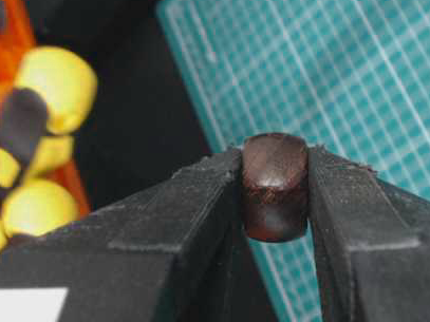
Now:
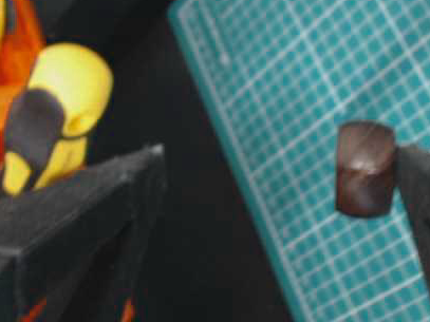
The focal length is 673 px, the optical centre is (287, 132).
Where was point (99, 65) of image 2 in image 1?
[83, 67]
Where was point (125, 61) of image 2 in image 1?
[115, 57]
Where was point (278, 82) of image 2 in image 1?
[262, 81]
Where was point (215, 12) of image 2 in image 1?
[201, 10]
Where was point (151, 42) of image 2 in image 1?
[140, 38]
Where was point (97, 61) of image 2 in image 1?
[80, 63]
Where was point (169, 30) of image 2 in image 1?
[158, 26]
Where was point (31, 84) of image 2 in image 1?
[17, 85]
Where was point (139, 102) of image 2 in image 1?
[129, 97]
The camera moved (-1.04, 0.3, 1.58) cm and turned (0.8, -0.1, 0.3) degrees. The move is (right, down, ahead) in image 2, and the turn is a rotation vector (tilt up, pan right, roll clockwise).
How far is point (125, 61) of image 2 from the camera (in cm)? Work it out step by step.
Same point in image 1: (115, 57)
Lens distortion: small
Without the rotation = (115, 57) rotated by (-0.8, 0.1, -0.3) degrees = (116, 67)
Parallax in x = 116 - 125 = -9 px, too small to triangulate
Estimated depth: about 49.8 cm
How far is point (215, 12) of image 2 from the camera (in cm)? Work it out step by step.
Same point in image 1: (201, 10)
Lens distortion: small
Without the rotation = (201, 10) rotated by (-0.8, 0.1, -0.3) degrees = (202, 20)
Parallax in x = 202 - 215 = -13 px
Pixels from centre = 202 - 287 = -85 px
Depth = (focal length * move right - pixels from centre * move ahead) / parallax = (673 * (-1.04) - (-85) * 1.58) / (-13) = (-699.92 - (-134.3)) / (-13) = -565.62 / (-13) = 43.5 cm
